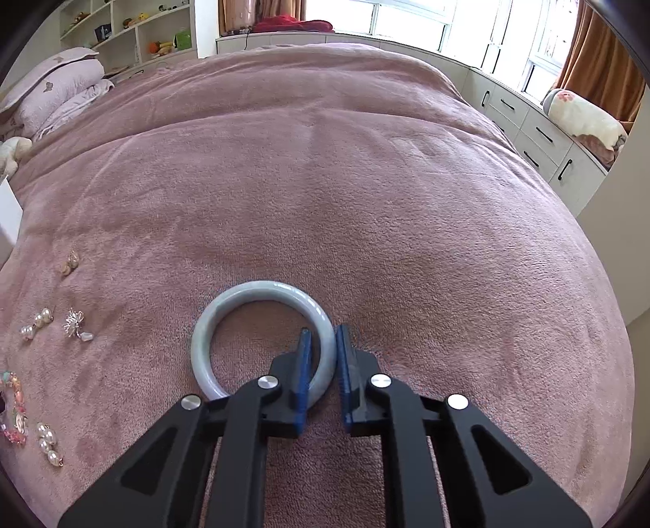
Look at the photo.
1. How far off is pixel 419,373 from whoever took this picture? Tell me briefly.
Pixel 419,373 has a depth from the camera of 10.0 cm.
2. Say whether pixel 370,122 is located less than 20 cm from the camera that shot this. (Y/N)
N
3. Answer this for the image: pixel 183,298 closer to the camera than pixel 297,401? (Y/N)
N
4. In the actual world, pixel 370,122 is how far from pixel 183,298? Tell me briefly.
Between pixel 370,122 and pixel 183,298, the distance is 25.6 cm.
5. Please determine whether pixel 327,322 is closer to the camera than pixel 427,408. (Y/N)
N
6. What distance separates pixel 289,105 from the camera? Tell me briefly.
Pixel 289,105 appears at a camera distance of 26.9 cm.
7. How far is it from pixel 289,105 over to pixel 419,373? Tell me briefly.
The distance of pixel 289,105 from pixel 419,373 is about 32.1 cm.
